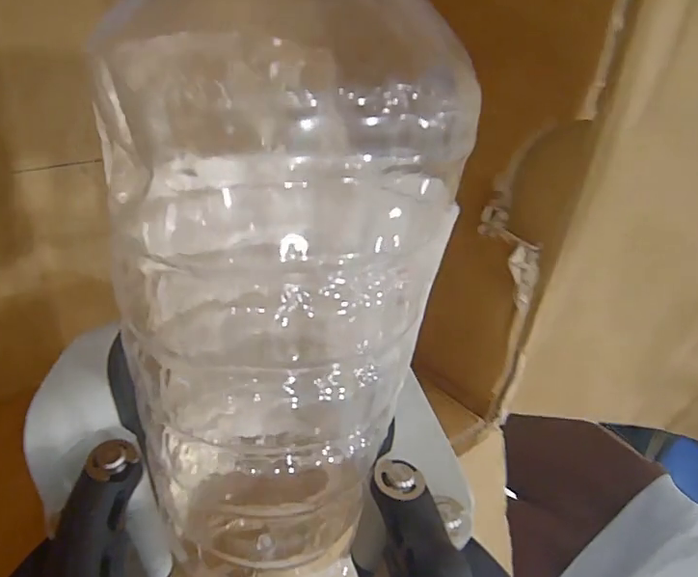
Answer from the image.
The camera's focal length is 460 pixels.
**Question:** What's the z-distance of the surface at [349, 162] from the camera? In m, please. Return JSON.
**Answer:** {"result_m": 0.080}

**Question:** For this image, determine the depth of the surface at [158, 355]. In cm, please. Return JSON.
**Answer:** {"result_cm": 8.4}

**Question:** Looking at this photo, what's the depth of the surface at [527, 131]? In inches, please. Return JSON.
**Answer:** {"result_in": 8.0}

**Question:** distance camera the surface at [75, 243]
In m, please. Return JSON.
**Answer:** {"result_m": 0.222}

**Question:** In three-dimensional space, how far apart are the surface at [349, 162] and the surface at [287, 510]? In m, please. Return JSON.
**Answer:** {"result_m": 0.071}

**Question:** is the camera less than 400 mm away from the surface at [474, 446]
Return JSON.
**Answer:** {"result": true}

